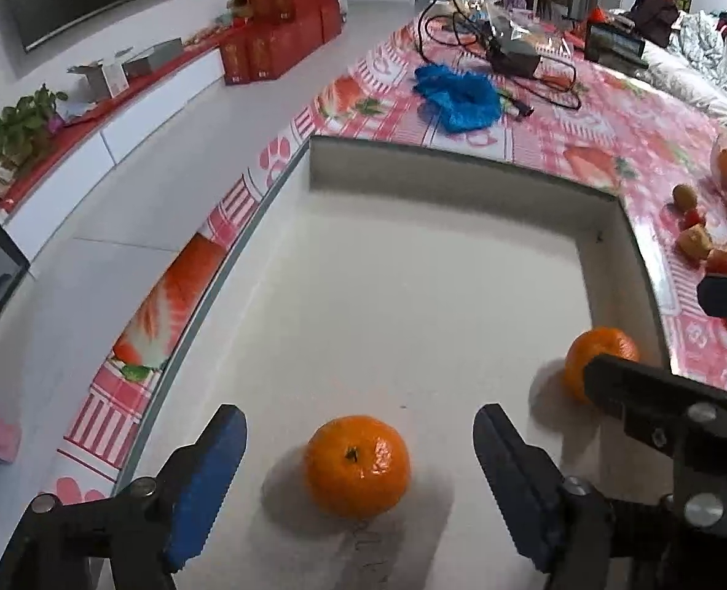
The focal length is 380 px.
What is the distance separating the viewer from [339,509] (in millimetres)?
108

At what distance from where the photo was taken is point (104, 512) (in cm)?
5.8

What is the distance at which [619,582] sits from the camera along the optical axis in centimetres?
9.5

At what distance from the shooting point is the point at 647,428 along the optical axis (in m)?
0.068

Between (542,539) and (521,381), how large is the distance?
10.7cm

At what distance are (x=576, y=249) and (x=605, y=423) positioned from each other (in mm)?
116

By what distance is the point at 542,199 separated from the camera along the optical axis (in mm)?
217

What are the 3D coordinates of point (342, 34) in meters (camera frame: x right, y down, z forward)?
(-0.159, -2.101, 2.505)

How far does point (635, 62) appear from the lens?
61.9 centimetres

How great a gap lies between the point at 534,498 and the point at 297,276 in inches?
6.41

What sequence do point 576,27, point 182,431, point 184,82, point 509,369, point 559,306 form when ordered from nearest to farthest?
point 182,431
point 509,369
point 559,306
point 184,82
point 576,27

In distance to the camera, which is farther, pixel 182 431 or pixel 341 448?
pixel 182 431

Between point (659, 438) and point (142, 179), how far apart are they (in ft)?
5.277

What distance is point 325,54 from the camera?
6.990 ft

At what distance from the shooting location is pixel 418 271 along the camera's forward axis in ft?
0.665

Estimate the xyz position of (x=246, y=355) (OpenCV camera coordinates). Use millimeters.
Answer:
(-56, 28, 173)

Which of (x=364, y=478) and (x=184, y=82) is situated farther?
(x=184, y=82)

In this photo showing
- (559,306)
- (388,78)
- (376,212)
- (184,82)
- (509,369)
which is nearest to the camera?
(509,369)

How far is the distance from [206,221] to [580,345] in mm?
194

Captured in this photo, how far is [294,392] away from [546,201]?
18.9 centimetres

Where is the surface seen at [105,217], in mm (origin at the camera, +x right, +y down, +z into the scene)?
(-948, -297, 1137)

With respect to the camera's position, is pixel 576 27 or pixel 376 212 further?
pixel 576 27

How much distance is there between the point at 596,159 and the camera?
0.951 feet
